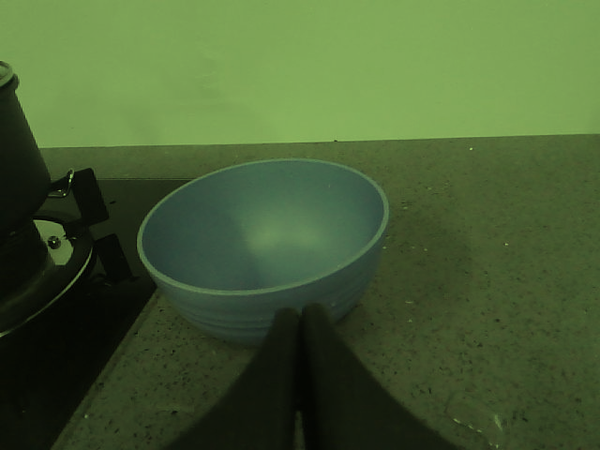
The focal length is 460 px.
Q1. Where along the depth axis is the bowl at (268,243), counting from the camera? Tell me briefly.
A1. It's 34.6 centimetres away.

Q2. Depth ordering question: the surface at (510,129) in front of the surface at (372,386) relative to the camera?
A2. nope

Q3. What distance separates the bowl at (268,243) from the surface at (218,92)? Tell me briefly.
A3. About 26.3 centimetres, straight-line.

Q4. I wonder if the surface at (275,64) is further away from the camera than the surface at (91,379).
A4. yep

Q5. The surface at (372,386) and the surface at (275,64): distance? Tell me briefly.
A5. The distance is about 47.8 centimetres.

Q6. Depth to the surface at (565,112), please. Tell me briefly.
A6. Around 49.8 centimetres.

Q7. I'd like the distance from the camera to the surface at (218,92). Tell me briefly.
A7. It's roughly 53.7 centimetres from the lens.

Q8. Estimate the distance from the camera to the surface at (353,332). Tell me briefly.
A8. The depth is 28.3 centimetres.

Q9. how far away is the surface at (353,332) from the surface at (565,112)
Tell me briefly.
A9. 37.7 centimetres or so.

